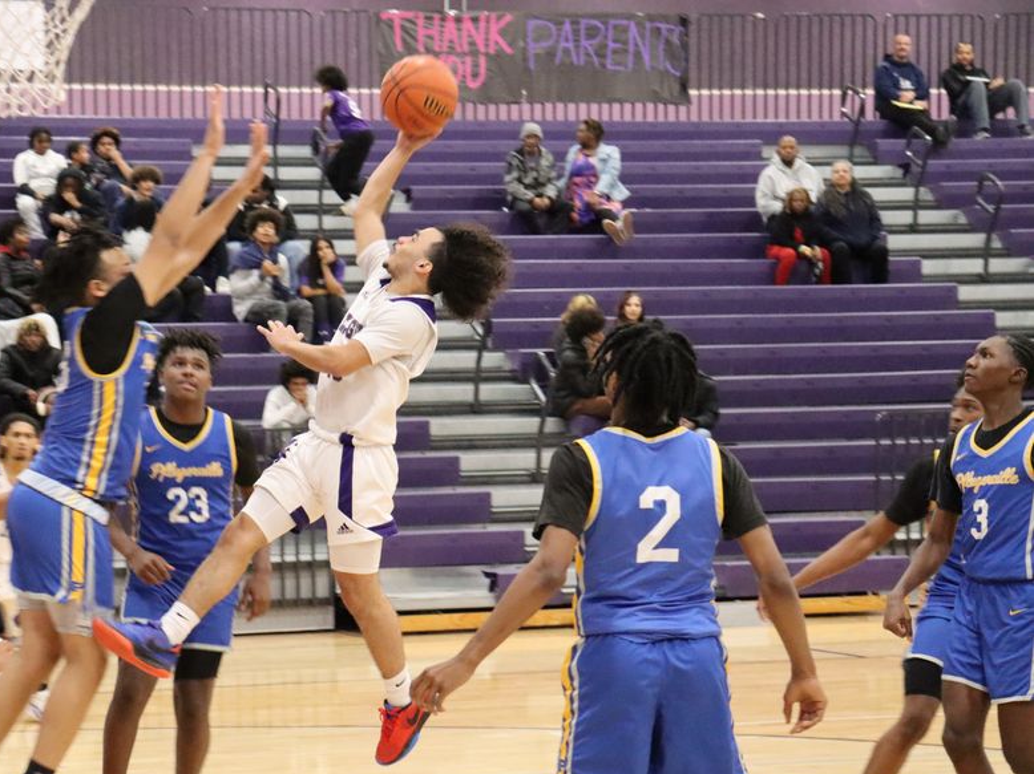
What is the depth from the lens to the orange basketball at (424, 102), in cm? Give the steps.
Edges: (418, 54), (418, 139)
Actual span across the view ≈ 32.2 cm
Apparent span = 139 - 54 = 85 px
Focal length ≈ 1820 px
Distance = focal length * actual span / apparent span = 1820 * 32.2 / 85 = 689.5 cm
